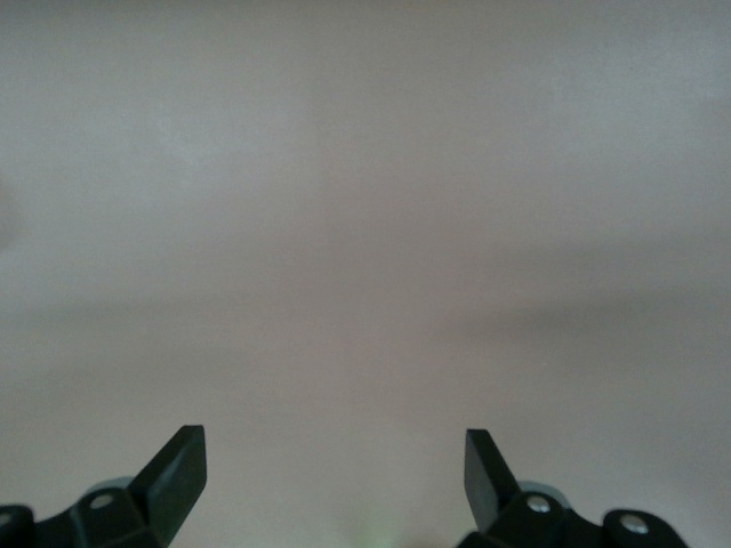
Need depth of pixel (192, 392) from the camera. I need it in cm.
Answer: I'd say 63.9 centimetres.
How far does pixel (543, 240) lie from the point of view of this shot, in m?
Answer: It's roughly 0.570 metres from the lens.
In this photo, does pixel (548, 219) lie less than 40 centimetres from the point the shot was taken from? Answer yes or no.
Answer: no
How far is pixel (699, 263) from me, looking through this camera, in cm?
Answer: Roughly 56.9 centimetres from the viewpoint.
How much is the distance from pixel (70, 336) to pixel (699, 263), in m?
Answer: About 0.864 metres.
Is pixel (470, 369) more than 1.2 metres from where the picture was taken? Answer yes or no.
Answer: no
